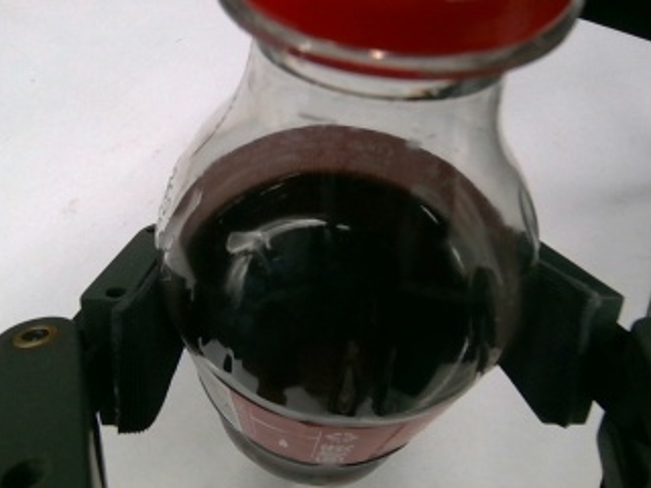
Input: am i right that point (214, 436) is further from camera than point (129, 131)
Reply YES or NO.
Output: NO
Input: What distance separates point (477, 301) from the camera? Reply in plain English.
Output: Close to 74 mm.
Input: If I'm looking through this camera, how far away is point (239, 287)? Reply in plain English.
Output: Close to 69 mm.
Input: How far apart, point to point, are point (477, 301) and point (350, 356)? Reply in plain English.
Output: Roughly 23 mm.
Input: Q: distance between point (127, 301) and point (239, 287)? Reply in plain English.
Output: 19 mm or so.
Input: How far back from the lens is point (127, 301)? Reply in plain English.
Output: Around 71 mm.
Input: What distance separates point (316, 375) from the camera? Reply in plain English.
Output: 70 mm or so.
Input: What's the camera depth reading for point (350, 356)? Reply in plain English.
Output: 69 mm from the camera.
